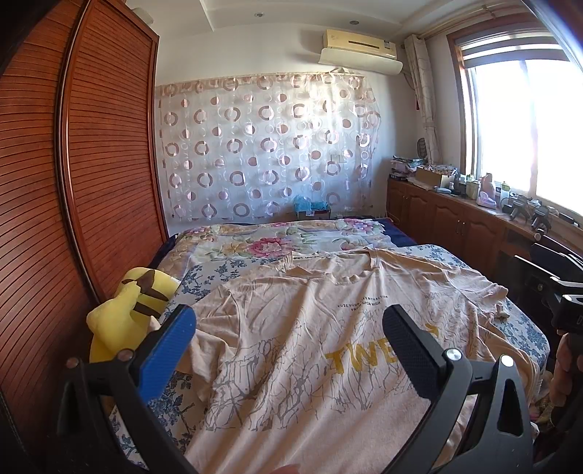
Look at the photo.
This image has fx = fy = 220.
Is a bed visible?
yes
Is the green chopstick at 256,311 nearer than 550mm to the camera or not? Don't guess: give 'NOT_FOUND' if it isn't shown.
NOT_FOUND
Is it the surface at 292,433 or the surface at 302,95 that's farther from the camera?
the surface at 302,95
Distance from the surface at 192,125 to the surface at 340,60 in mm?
around 1556mm
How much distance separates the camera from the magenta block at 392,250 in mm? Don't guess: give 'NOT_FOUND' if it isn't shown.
NOT_FOUND
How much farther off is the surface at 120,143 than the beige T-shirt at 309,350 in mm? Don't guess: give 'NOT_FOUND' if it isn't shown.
around 449mm
